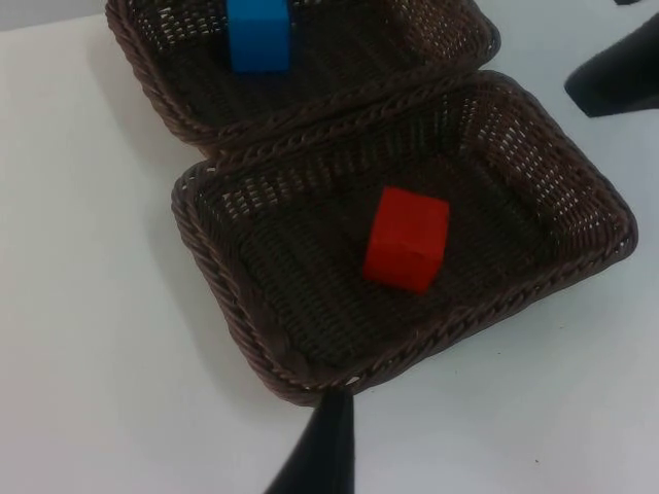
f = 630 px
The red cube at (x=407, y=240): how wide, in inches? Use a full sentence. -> A grasp on the red cube at (x=407, y=240) requires a jaw opening of about 2.0 in.
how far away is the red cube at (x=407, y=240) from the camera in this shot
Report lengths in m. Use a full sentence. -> From the lens, the red cube at (x=407, y=240) is about 0.422 m away.
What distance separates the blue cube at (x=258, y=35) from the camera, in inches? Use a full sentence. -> From the viewpoint of this photo, the blue cube at (x=258, y=35) is 20.7 in away.
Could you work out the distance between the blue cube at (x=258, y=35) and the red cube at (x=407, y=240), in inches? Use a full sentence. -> Measured in 3D, the distance from the blue cube at (x=258, y=35) to the red cube at (x=407, y=240) is 9.1 in.
